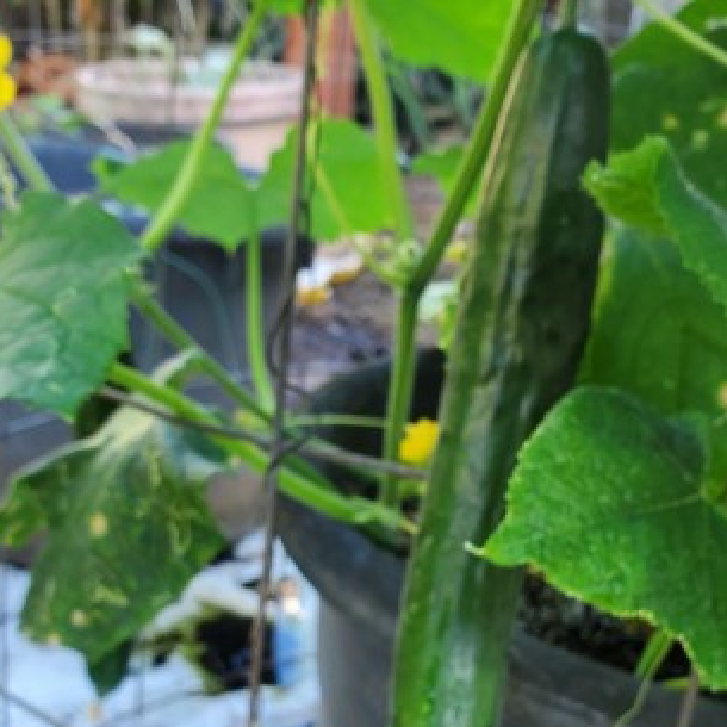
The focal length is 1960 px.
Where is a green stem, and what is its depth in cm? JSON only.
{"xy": [263, 458], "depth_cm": 65.8}
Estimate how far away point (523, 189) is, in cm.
54.8
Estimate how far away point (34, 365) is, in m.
0.540
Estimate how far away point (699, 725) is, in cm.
54.0
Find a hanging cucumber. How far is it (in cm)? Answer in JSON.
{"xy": [487, 437], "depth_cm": 55.3}
